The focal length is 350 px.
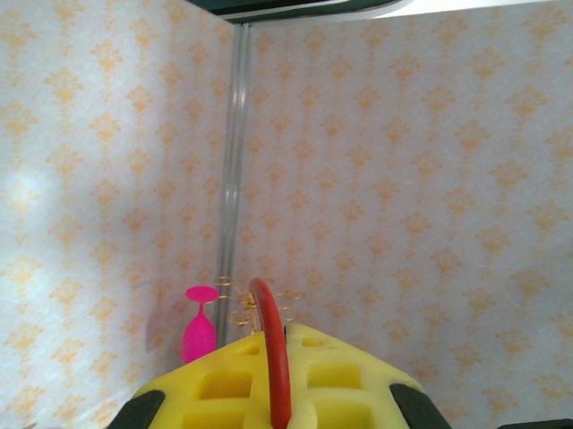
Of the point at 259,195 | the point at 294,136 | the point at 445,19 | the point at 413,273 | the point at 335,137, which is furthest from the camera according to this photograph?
the point at 259,195

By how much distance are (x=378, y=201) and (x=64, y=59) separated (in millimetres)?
638

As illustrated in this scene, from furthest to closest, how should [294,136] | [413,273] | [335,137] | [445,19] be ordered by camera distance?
[294,136] > [335,137] > [413,273] > [445,19]

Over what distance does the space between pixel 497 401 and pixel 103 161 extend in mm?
891

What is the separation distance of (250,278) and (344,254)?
0.952 ft

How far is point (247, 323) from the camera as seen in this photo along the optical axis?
100.0cm

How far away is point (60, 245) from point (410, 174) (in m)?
0.681

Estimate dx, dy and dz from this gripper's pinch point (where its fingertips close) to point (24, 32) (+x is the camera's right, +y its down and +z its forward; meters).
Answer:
(-0.383, -0.306, 0.425)

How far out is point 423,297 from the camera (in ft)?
2.422

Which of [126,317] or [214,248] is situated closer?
[126,317]

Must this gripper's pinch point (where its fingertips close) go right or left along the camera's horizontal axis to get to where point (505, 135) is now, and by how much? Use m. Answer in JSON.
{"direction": "right", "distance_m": 0.398}

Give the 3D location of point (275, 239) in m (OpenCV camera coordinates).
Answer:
(-0.018, 0.062, 0.918)

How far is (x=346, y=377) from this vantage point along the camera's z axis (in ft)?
0.233

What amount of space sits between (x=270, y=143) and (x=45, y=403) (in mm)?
720

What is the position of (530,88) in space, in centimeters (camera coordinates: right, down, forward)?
(42.2, -21.7, 59.3)

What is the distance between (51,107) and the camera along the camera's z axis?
568 millimetres

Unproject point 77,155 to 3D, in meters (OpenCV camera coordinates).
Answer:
(-0.362, -0.107, 0.619)

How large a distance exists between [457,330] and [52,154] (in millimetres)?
822

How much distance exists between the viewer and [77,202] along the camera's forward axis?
2.085 ft

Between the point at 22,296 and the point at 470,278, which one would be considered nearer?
the point at 22,296

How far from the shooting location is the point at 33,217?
1.901 ft

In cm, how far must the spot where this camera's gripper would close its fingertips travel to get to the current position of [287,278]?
82.8

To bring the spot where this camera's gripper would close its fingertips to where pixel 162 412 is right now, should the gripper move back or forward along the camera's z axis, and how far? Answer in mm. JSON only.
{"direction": "back", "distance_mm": 38}

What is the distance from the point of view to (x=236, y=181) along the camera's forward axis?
0.945 m

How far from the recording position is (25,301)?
59.5 centimetres

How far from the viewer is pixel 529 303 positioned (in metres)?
0.639

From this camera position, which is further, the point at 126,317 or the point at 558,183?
the point at 126,317
